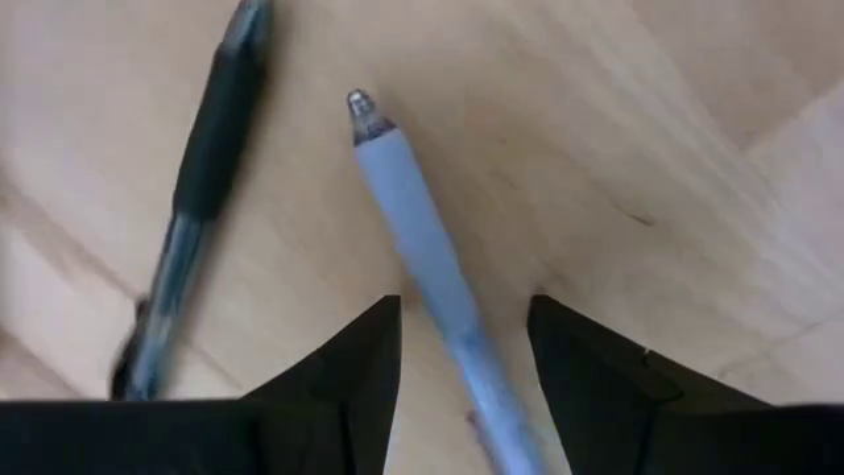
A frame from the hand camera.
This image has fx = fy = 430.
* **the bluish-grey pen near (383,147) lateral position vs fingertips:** 0.7in left
